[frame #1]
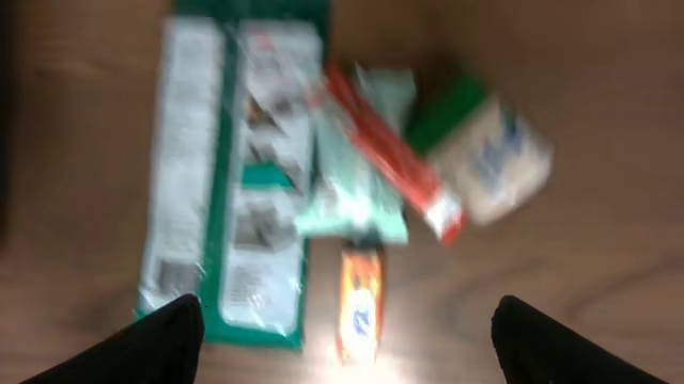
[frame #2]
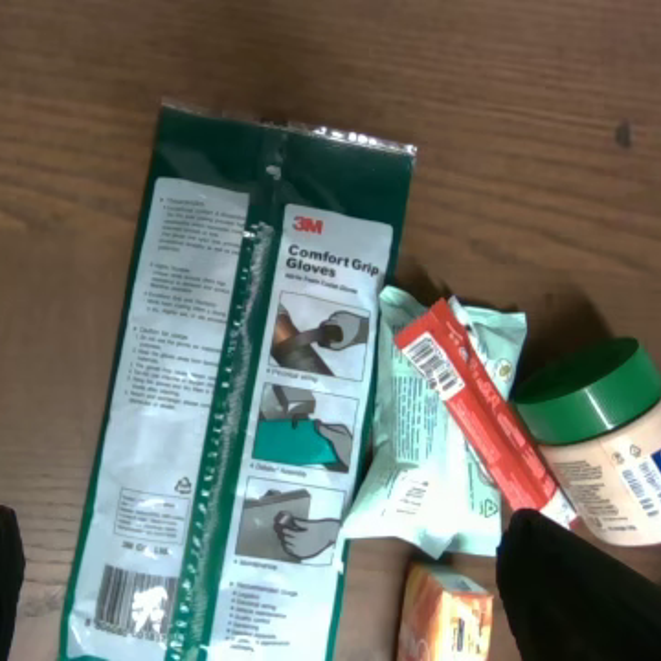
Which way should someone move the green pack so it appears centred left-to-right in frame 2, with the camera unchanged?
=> Right
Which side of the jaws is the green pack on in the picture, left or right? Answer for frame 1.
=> Left
